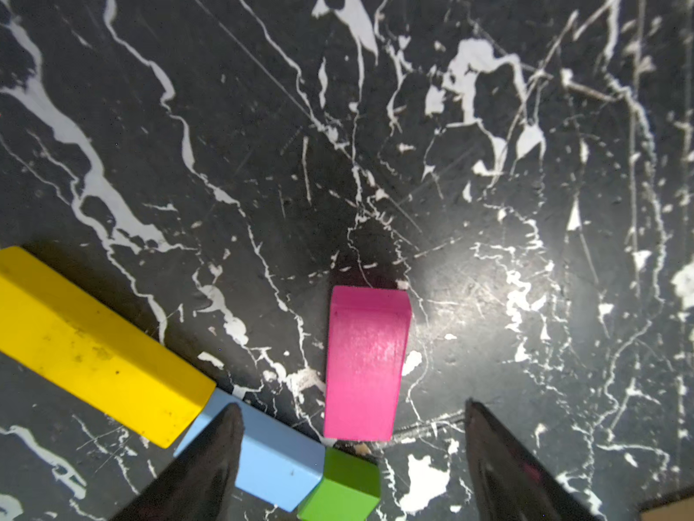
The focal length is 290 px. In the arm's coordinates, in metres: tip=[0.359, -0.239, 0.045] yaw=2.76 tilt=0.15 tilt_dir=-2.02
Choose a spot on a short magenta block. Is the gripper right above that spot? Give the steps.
Short magenta block: pixel (366, 361)
Spot straight below the gripper: (356, 388)
Error right in the image: about 0.003 m
Error up in the image: about 0.012 m
Image right, in the arm's axes = (cos(yaw), sin(yaw)) = (cos(2.76), sin(2.76)) = (-0.928, 0.372)
Image up, in the arm's axes = (-sin(yaw), cos(yaw)) = (-0.372, -0.928)
Move = error right * image right + error up * image up = 0.003 * (-0.928, 0.372) + 0.012 * (-0.372, -0.928) = (-0.007, -0.010) m
Target = tip + move = (0.359, -0.239) + (-0.007, -0.010) = (0.352, -0.249) m
Distance to move = sqrt((-0.007)^2 + (-0.010)^2) = 0.012 m
Lined up (within 0.02 m)? 0.012 < 0.02, so yes
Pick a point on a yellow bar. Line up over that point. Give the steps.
Yellow bar: pixel (80, 344)
Spot straight below the gripper: (356, 388)
Error right in the image: about -0.102 m
Error up in the image: about 0.015 m
Image right, in the arm's axes = (cos(yaw), sin(yaw)) = (cos(2.76), sin(2.76)) = (-0.928, 0.372)
Image up, in the arm's axes = (-sin(yaw), cos(yaw)) = (-0.372, -0.928)
Move = error right * image right + error up * image up = -0.102 * (-0.928, 0.372) + 0.015 * (-0.372, -0.928) = (0.089, -0.052) m
Target = tip + move = (0.359, -0.239) + (0.089, -0.052) = (0.448, -0.291) m
Distance to move = sqrt(0.089^2 + (-0.052)^2) = 0.103 m
Lined up before moving (within 0.02 m)? 0.103 >= 0.02, so no
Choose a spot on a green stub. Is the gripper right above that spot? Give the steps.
Green stub: pixel (344, 487)
Spot straight below the gripper: (356, 388)
Error right in the image: about -0.006 m
Error up in the image: about -0.057 m
Image right, in the arm's axes = (cos(yaw), sin(yaw)) = (cos(2.76), sin(2.76)) = (-0.928, 0.372)
Image up, in the arm's axes = (-sin(yaw), cos(yaw)) = (-0.372, -0.928)
Move = error right * image right + error up * image up = -0.006 * (-0.928, 0.372) + (-0.057) * (-0.372, -0.928) = (0.027, 0.051) m
Target = tip + move = (0.359, -0.239) + (0.027, 0.051) = (0.386, -0.188) m
Distance to move = sqrt(0.027^2 + 0.051^2) = 0.058 m
Lined up (within 0.02 m)? 0.058 >= 0.02, so no
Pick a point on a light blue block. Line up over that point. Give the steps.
Light blue block: pixel (277, 465)
Spot straight below the gripper: (356, 388)
Error right in the image: about -0.034 m
Error up in the image: about -0.043 m
Image right, in the arm's axes = (cos(yaw), sin(yaw)) = (cos(2.76), sin(2.76)) = (-0.928, 0.372)
Image up, in the arm's axes = (-sin(yaw), cos(yaw)) = (-0.372, -0.928)
Move = error right * image right + error up * image up = -0.034 * (-0.928, 0.372) + (-0.043) * (-0.372, -0.928) = (0.048, 0.027) m
Target = tip + move = (0.359, -0.239) + (0.048, 0.027) = (0.407, -0.212) m
Distance to move = sqrt(0.048^2 + 0.027^2) = 0.055 m
Lined up before moving (within 0.02 m)? 0.055 >= 0.02, so no
